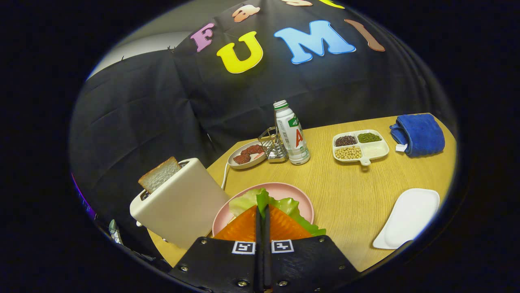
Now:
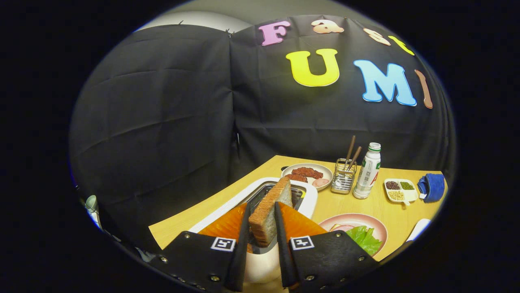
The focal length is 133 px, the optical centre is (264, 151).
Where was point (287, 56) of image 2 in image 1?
[218, 53]
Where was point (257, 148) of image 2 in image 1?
[223, 141]
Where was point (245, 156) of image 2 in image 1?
[220, 151]
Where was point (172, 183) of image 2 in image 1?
hidden
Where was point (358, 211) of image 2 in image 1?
[289, 179]
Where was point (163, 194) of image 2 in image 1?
hidden
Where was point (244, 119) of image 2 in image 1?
[206, 119]
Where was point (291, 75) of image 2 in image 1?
[225, 69]
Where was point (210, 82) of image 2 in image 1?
[167, 99]
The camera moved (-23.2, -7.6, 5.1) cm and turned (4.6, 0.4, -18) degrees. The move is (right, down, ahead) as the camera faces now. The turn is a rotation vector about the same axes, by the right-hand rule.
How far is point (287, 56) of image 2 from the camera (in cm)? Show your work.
In image 1: (218, 53)
Lens distortion: too large to triangulate
Estimated depth: about 64.8 cm
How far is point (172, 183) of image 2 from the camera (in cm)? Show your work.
In image 1: hidden, so can't triangulate
Estimated depth: about 66.0 cm
